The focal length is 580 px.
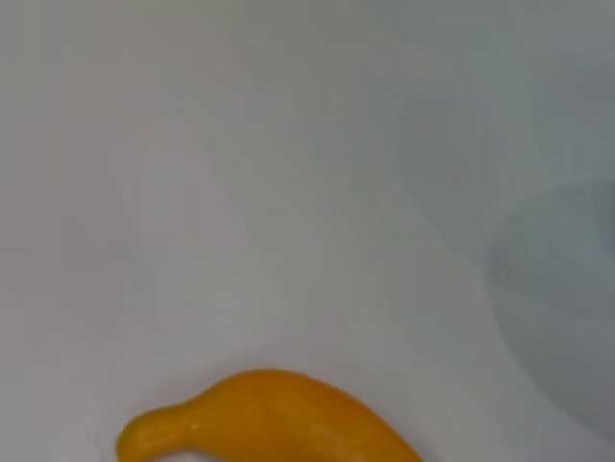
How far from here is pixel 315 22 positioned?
0.35m

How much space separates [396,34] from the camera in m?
0.36

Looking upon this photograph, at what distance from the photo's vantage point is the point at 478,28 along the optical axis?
37.0 cm

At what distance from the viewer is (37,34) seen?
0.31m

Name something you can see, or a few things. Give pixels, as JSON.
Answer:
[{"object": "banana", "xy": [278, 418]}]

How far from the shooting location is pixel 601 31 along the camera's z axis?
38.9cm

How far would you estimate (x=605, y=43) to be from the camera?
0.38 metres

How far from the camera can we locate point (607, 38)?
38.6 centimetres

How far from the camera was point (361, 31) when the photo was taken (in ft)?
1.16
